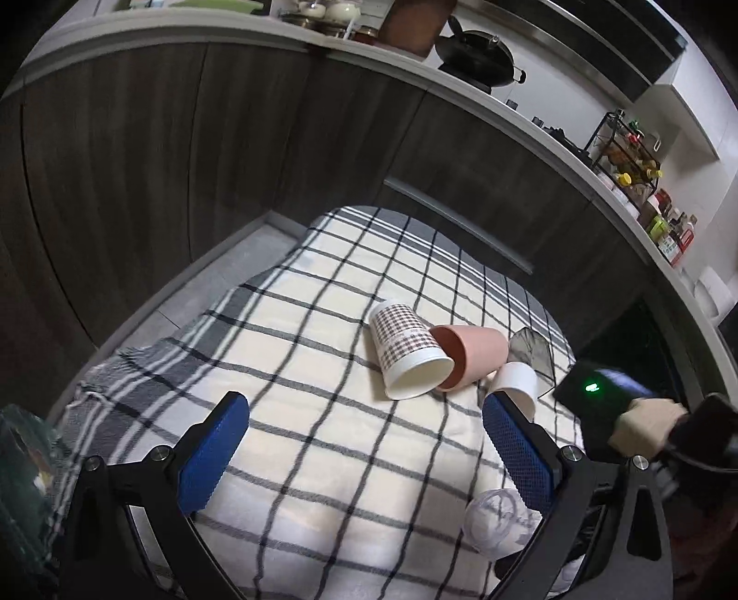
Depth of pixel (562, 169) from the viewer (millimetres)? A rough figure will do. 608 millimetres
How far does pixel (285, 119) lie from the point of view of this shot (millimetres)? A rough figure will do. 757 millimetres
how about pixel (371, 202), is it farther than 700 millimetres from the camera
Return a boolean. True
Which has the larger depth value, pixel (422, 177) or pixel (354, 313)? Pixel (422, 177)
Which is more close to camera, pixel (546, 358) or pixel (527, 205)? Pixel (546, 358)
